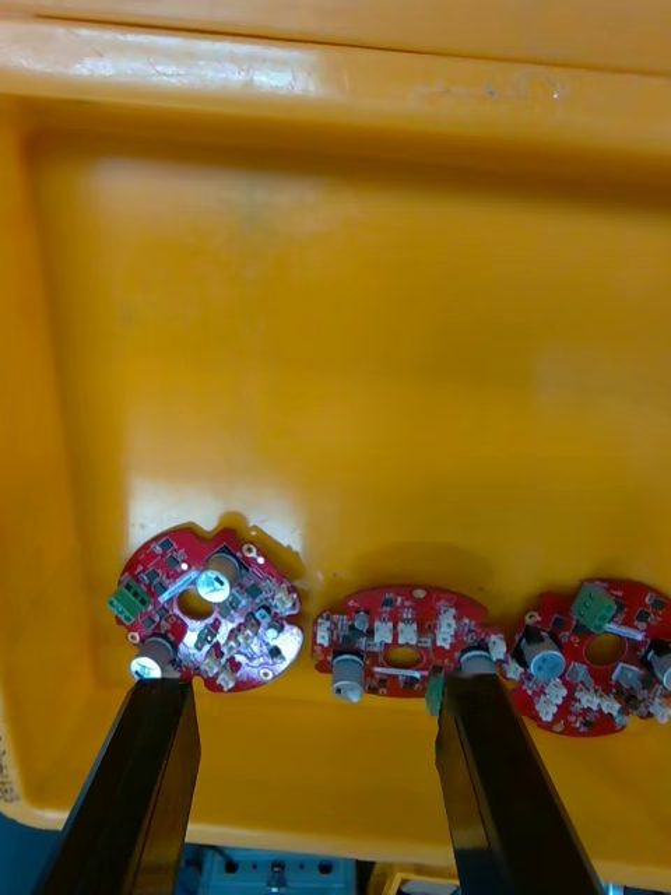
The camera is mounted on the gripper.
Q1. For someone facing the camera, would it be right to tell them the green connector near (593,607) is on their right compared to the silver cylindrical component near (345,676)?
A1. no

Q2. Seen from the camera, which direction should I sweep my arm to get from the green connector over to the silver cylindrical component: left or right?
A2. left

